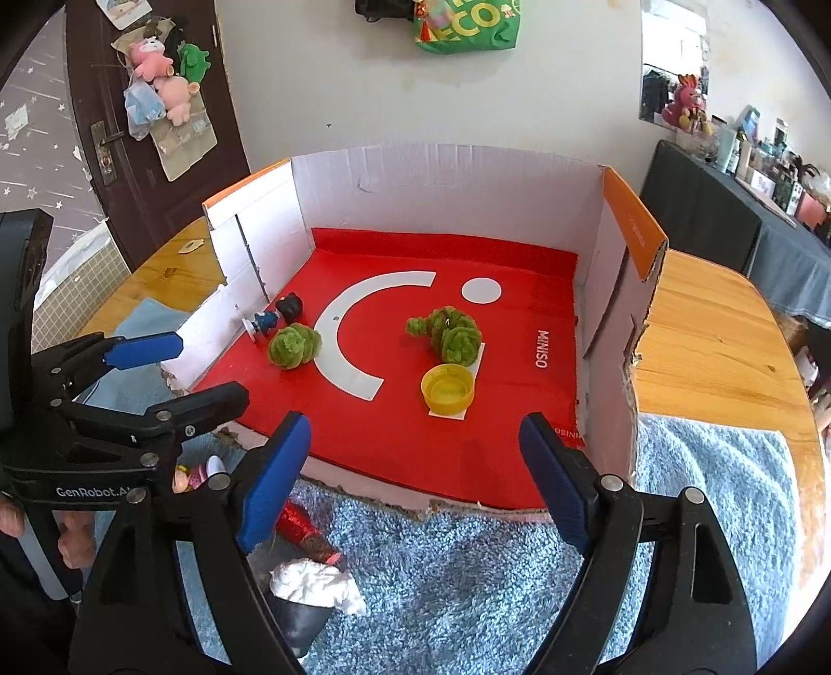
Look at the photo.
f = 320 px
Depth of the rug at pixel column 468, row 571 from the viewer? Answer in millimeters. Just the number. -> 118
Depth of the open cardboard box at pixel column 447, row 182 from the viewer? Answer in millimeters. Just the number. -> 240
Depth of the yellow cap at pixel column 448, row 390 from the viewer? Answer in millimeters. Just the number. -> 183
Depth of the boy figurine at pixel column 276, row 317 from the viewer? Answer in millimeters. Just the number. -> 241
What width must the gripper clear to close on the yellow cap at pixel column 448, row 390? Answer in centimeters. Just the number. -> 3.1
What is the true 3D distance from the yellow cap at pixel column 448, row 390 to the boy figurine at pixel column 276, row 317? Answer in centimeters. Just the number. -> 14.9
